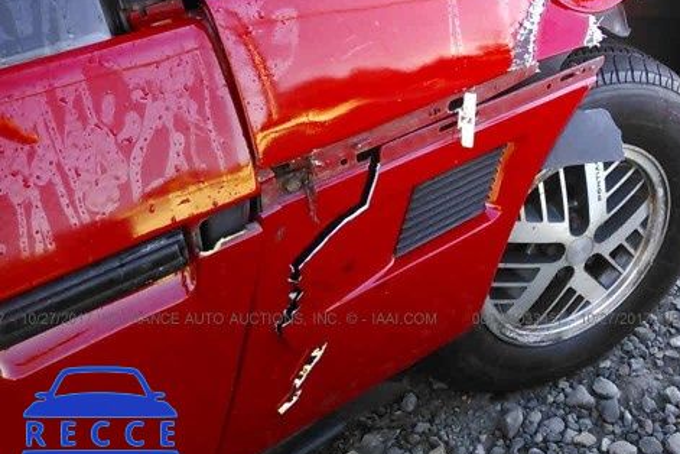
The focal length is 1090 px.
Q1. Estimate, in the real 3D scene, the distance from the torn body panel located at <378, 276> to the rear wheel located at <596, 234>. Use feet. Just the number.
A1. 1.6

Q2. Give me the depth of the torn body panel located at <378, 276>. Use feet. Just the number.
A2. 4.8

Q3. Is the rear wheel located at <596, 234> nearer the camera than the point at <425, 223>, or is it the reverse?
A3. point at <425, 223>

